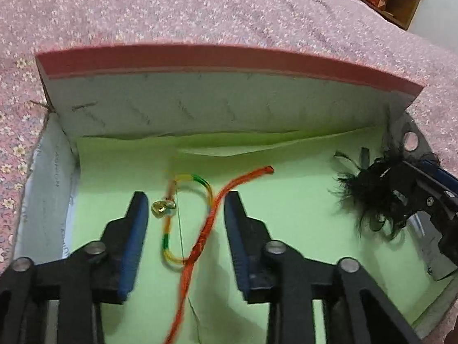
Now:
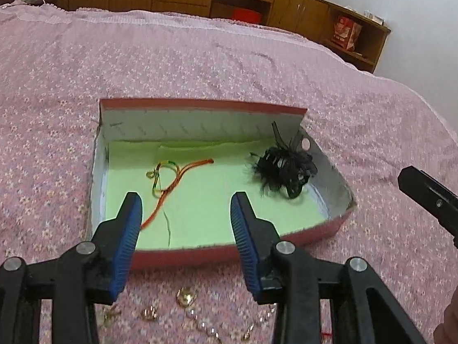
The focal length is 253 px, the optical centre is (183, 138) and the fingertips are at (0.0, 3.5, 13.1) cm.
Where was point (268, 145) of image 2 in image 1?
[364, 141]
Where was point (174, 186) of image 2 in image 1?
[207, 235]
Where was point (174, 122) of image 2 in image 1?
[206, 98]
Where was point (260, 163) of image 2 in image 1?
[361, 178]
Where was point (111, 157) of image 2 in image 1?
[83, 167]
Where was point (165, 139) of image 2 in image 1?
[189, 132]
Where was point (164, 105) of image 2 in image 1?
[181, 63]
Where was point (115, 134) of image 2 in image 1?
[85, 124]
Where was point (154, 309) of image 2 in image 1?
out of view
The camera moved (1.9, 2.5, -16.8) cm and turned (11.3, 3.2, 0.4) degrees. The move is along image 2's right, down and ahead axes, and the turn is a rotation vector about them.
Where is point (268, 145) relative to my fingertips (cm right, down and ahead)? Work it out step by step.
Same point in image 1: (364, 141)
Lens distortion: too large to triangulate
Depth by eye ≈ 34.8 cm
Right of the camera ≈ 12.1 cm
Down from the camera ≈ 1.0 cm
Offset = (right, down, depth) − fingertips = (12.1, 1.0, 34.8) − (0.0, 3.5, 13.1) = (12.1, -2.5, 21.7) cm
Would closing now pinch that exact spot? no
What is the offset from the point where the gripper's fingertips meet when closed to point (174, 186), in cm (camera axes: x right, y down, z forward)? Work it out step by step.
Same point in image 1: (207, 235)
Lens distortion: small
Without the rotation = (207, 235) rotated by (-11.3, -3.2, -0.4) degrees = (195, 297)
Disparity in y = 297 − 186 = 111 px
Pixels from centre = 297 − 138 = 159 px
Depth = (focal length × move down − pixels from centre × move ahead) / disparity = (253 × 2.5 − 159 × (-16.8)) / 111 = (632.5 − (-2671.2)) / 111 = 3303.7 / 111 = 29.8 cm
Right of the camera ≈ -1.1 cm
Down from the camera ≈ 5.8 cm
Offset = (right, down, depth) − fingertips = (-1.1, 5.8, 29.8) − (0.0, 3.5, 13.1) = (-1.1, 2.3, 16.7) cm
Would closing now pinch that exact spot? no
